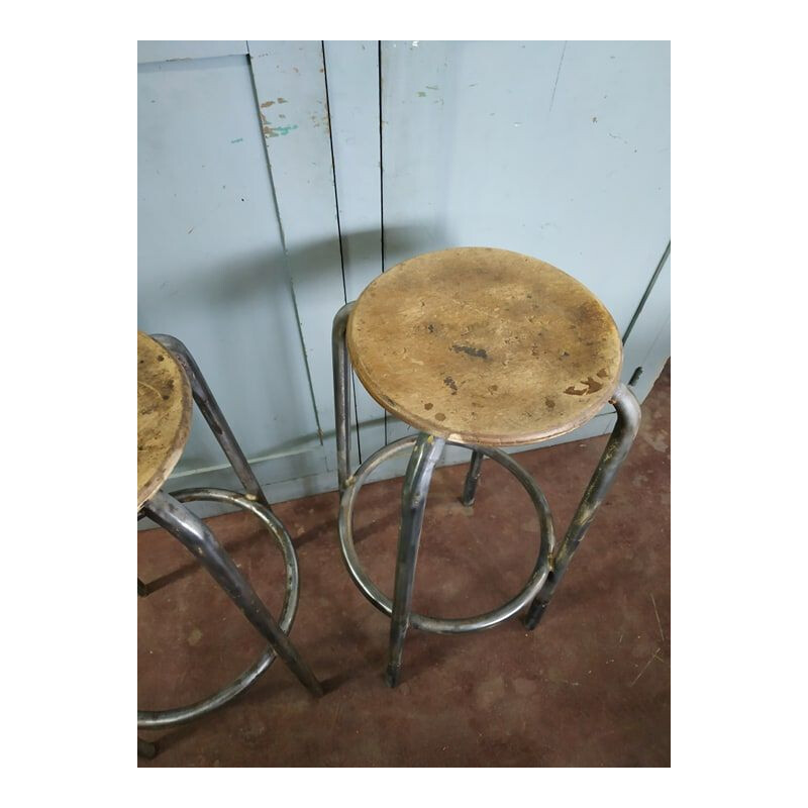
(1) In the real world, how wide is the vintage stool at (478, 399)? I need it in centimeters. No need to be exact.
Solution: 37 centimeters
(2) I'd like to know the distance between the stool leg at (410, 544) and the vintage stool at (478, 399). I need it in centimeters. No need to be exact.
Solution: 24 centimeters
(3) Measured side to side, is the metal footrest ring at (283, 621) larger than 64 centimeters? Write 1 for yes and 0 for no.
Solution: 0
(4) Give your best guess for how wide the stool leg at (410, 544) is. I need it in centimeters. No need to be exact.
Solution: 2 centimeters
